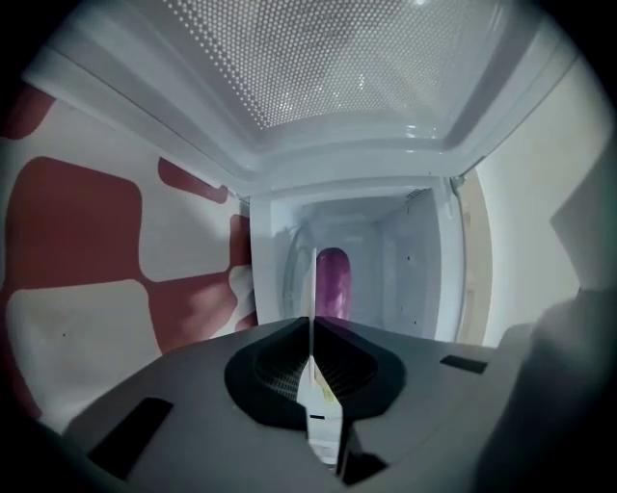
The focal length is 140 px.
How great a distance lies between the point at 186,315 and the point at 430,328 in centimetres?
23.6

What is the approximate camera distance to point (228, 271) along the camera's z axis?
13.9 cm

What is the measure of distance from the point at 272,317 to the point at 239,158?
154mm

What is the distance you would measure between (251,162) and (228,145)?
0.075 ft

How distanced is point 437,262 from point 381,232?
0.718ft

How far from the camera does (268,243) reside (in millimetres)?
150

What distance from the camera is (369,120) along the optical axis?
6.9cm

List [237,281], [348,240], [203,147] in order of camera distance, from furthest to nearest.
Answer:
[348,240] > [237,281] > [203,147]

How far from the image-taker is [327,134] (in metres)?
0.08

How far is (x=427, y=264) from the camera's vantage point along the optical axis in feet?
0.46

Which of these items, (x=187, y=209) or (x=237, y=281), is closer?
(x=187, y=209)

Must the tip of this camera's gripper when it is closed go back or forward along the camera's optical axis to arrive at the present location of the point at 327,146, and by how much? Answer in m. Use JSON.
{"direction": "back", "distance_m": 0.019}

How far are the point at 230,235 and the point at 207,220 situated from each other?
34 mm

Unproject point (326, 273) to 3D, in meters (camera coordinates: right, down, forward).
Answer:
(0.017, 0.029, 0.143)

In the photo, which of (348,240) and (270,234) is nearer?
(270,234)

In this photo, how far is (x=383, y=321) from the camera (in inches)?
12.97

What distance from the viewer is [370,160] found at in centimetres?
9.7

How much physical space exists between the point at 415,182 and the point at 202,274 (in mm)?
212

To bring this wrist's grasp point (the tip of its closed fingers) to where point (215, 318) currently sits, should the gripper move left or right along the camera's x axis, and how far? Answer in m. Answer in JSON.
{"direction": "left", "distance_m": 0.093}

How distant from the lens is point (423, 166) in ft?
0.30

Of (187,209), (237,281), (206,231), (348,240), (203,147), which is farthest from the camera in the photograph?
(348,240)

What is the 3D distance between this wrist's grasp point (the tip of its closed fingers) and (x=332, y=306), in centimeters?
3.6

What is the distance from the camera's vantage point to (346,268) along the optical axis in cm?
14.6

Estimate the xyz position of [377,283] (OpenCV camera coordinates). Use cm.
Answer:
(17.3, 9.7, 34.3)

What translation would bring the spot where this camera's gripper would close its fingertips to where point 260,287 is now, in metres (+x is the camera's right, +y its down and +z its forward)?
(-0.060, -0.008, 0.041)

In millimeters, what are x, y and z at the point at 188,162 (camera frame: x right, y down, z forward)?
(-86, -59, 78)
